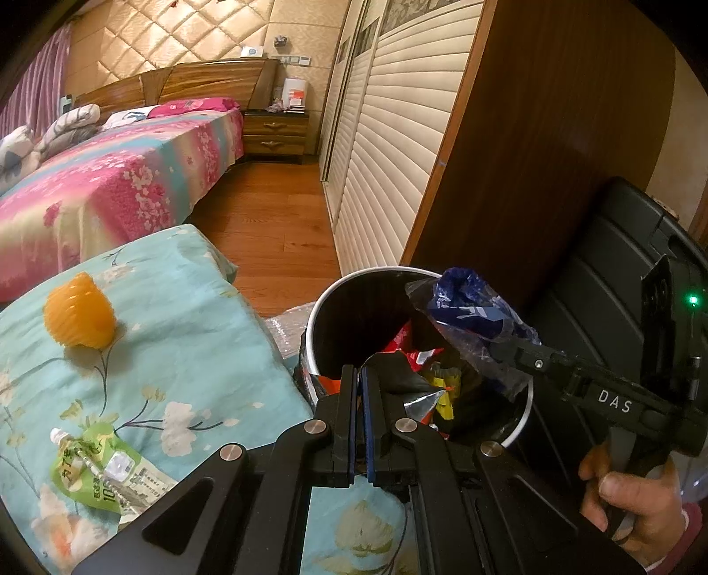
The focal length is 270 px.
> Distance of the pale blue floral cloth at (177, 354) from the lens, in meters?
0.183 meters
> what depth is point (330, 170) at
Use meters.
1.527 meters
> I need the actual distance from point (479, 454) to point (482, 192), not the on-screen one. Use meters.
0.364 meters
